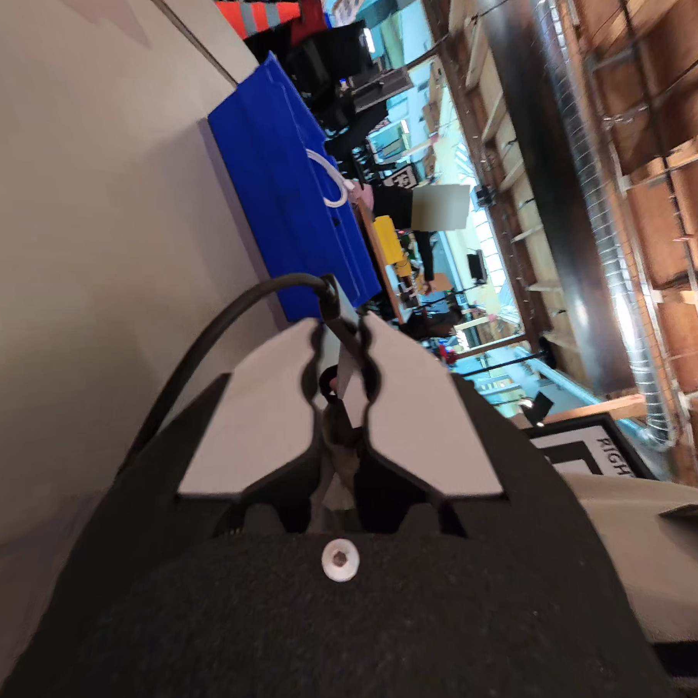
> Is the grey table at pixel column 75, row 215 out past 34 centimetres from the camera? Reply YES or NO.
NO.
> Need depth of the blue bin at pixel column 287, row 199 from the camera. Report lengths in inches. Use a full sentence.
The z-distance from the camera to the blue bin at pixel column 287, row 199 is 13.9 inches.
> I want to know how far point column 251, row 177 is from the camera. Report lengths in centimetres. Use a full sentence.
Point column 251, row 177 lies at roughly 36.3 centimetres from the camera.
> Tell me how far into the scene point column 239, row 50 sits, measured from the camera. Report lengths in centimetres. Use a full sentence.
Relative to the camera, point column 239, row 50 sits at a depth of 55.8 centimetres.
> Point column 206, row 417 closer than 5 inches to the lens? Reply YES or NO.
YES.
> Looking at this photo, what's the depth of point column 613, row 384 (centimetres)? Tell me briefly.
Point column 613, row 384 sits 391.3 centimetres from the camera.
